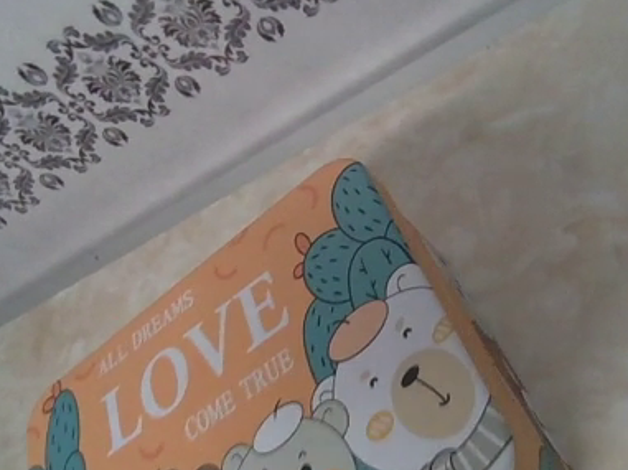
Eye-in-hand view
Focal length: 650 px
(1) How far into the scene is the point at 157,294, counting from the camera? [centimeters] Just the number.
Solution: 37.5
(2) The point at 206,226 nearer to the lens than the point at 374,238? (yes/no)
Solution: no
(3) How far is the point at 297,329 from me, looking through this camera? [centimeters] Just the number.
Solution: 20.0
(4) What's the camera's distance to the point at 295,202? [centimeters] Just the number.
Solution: 22.8
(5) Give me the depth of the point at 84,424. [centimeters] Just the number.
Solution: 24.0
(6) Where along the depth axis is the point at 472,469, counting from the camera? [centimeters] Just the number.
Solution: 14.7
